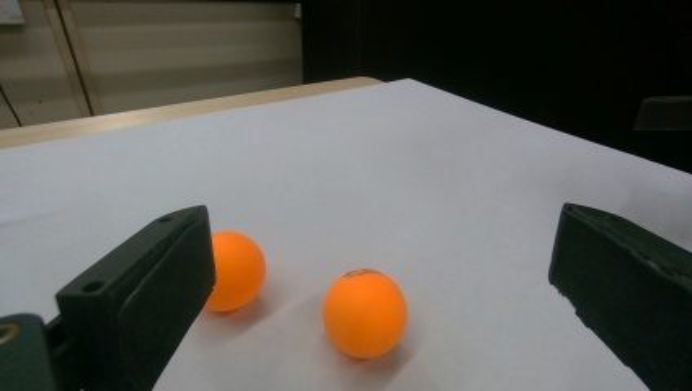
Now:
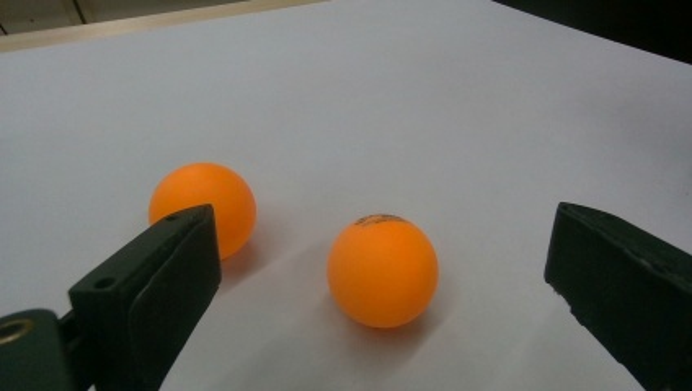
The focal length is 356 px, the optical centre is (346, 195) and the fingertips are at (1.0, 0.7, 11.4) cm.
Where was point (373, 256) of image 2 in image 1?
[357, 299]
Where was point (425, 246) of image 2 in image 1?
[397, 293]
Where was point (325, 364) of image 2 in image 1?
[320, 389]
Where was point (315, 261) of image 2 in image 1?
[312, 309]
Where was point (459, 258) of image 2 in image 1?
[427, 306]
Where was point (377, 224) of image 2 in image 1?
[360, 275]
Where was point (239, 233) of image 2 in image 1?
[250, 288]
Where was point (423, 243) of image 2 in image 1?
[395, 290]
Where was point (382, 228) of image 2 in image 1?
[364, 279]
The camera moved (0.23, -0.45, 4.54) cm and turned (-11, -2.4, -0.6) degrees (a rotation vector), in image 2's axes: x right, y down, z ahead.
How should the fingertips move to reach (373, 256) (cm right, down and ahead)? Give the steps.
In image 1: (357, 299)
Lens distortion: small
With the camera's turn undone = (357, 299) rotated by (11, 2.4, 0.6) degrees = (371, 228)
Shift in y = 228 - 256 = -28 px
Pixels from centre = 228 - 195 = 33 px
Depth = (focal length * move down - pixels from centre * move ahead) / shift = (356 * (-0.45) - 33 * 4.54) / (-28) = (-160.2 - 149.82) / (-28) = -310.02 / (-28) = 11.1 cm
Right of the camera = (x - centre x) * depth / focal length = (373 - 346) * 11.1 / 356 = 0.8 cm
Down from the camera = (y - centre y) * depth / focal length = (256 - 195) * 11.1 / 356 = 1.9 cm
Offset = (right, down, depth) - fingertips = (0.8, 1.9, 11.1) - (1.0, 0.7, 11.4) = (-0.2, 1.2, -0.3) cm
Between the fingers? maybe
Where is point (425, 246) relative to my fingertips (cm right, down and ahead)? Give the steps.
In image 1: (397, 293)
Lens distortion: small
With the camera's turn undone = (397, 293) rotated by (11, 2.4, 0.6) degrees = (410, 223)
Shift in y = 223 - 246 = -23 px
Pixels from centre = 223 - 195 = 28 px
Depth = (focal length * move down - pixels from centre * move ahead) / shift = (356 * (-0.45) - 28 * 4.54) / (-23) = (-160.2 - 127.12) / (-23) = -287.32 / (-23) = 12.5 cm
Right of the camera = (x - centre x) * depth / focal length = (425 - 346) * 12.5 / 356 = 2.8 cm
Down from the camera = (y - centre y) * depth / focal length = (246 - 195) * 12.5 / 356 = 1.8 cm
Offset = (right, down, depth) - fingertips = (2.8, 1.8, 12.5) - (1.0, 0.7, 11.4) = (1.8, 1.1, 1.1) cm
Between the fingers? maybe
